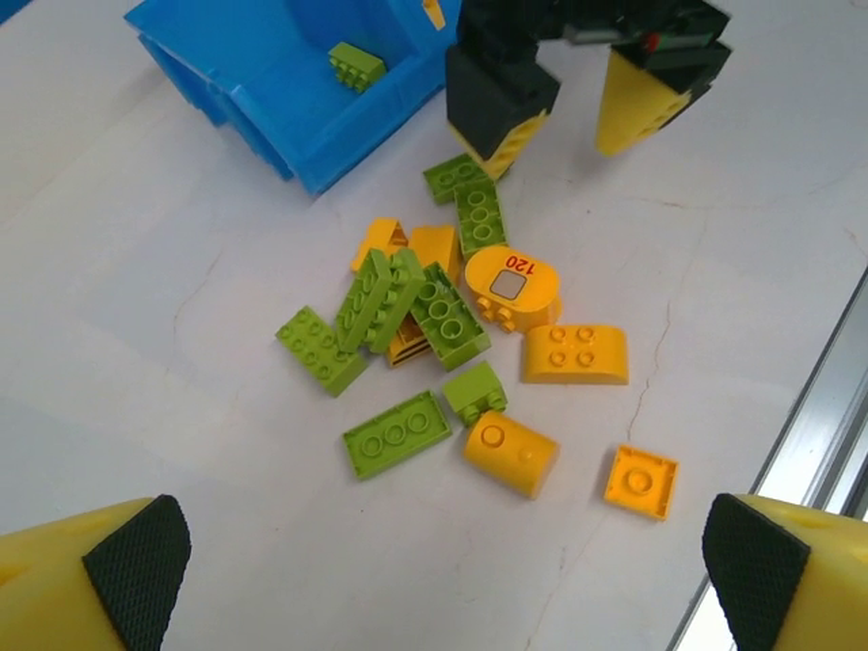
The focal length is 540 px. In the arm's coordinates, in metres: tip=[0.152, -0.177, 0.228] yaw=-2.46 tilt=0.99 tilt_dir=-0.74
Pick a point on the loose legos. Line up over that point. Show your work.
Loose legos: pixel (448, 319)
Where the gripper would land: (543, 594)
Error right in the picture ≈ -0.038 m
Error up in the picture ≈ 0.149 m
Picture right, in the arm's axes = (cos(yaw), sin(yaw)) = (cos(-2.46), sin(-2.46)) = (-0.777, -0.630)
Picture up, in the arm's axes = (-sin(yaw), cos(yaw)) = (0.630, -0.777)
Move = error right · picture right + error up · picture up = -0.038 · (-0.777, -0.630) + 0.149 · (0.630, -0.777) = (0.123, -0.092) m
Goal = tip + move = (0.152, -0.177) + (0.123, -0.092) = (0.275, -0.269) m
Distance to move = √(0.123² + (-0.092)²) = 0.154 m
Lined up already (within 0.02 m)? 0.154 ≥ 0.02, so no
